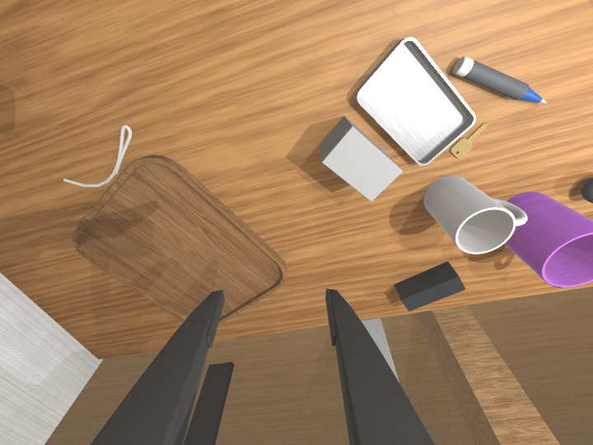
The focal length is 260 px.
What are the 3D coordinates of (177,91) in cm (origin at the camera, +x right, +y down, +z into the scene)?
(-15.3, -16.9, 33.3)

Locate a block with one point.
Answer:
(358, 160)

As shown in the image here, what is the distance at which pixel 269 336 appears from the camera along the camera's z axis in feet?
6.353

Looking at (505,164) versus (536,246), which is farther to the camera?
(505,164)

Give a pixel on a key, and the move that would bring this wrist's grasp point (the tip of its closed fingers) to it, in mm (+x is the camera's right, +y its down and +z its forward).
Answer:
(466, 143), offset (243, -145, 216)

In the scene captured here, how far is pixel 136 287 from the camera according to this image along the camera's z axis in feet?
1.660

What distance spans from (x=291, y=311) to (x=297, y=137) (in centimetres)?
35.9

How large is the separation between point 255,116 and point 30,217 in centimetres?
43.1

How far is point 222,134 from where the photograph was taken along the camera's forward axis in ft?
1.179

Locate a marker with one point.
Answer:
(495, 80)

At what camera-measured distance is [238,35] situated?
30.0 centimetres

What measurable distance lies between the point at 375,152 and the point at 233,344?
6.819ft

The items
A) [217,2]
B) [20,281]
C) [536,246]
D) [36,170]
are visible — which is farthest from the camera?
[20,281]

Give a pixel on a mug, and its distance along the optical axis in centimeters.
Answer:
[465,203], 31.7 centimeters

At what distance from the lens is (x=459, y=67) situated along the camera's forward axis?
296 millimetres

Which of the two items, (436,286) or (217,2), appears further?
(436,286)

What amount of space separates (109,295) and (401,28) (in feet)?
2.211

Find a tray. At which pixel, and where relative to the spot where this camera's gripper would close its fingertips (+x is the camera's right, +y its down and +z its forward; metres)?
(415, 102), offset (0.163, -0.190, 0.192)

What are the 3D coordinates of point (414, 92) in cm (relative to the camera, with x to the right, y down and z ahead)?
(14.8, -16.2, 32.2)

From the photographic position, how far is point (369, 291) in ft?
1.658

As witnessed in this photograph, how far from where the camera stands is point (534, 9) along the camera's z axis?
280 mm

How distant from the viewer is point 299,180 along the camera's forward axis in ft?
1.281
